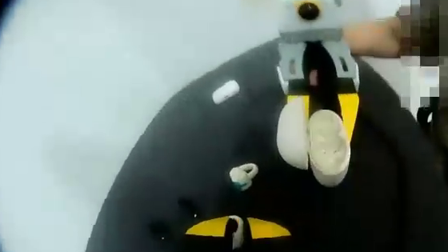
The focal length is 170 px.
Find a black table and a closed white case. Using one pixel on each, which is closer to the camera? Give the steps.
Black table: pixel (176, 151), depth ≈ 29.9 cm
Closed white case: pixel (225, 91), depth ≈ 33.3 cm
Depths: 29.9 < 33.3
Closer to the camera: black table
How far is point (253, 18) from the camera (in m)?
0.491
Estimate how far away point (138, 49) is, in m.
0.597
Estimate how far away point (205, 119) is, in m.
0.323
